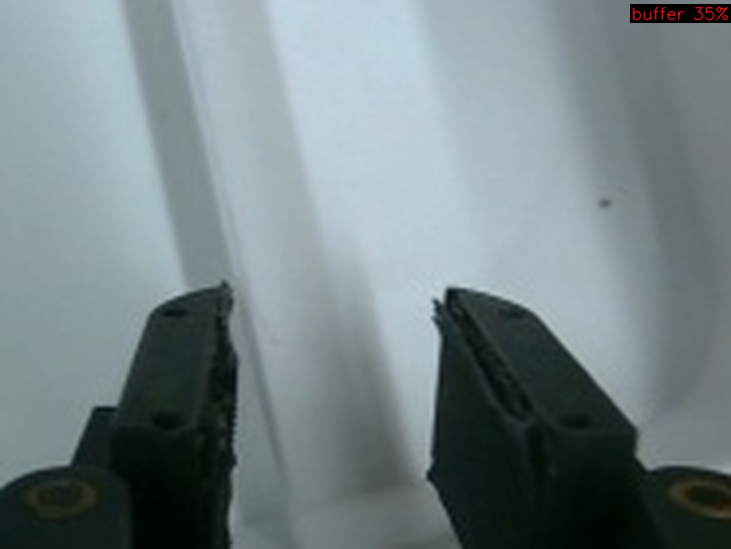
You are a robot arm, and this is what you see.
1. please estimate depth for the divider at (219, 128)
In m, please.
0.134 metres
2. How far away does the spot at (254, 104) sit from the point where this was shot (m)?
0.135 metres
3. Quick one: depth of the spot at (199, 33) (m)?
0.135 metres
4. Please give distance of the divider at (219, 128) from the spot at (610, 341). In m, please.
0.071 metres
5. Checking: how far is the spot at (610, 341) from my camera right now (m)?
0.142 metres
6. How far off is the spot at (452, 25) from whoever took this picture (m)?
0.141 metres
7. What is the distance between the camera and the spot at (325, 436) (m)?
0.134 metres
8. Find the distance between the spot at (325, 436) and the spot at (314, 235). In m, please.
0.032 metres
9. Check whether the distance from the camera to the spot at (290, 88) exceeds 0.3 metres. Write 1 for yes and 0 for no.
0
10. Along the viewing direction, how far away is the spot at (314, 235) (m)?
0.135 metres
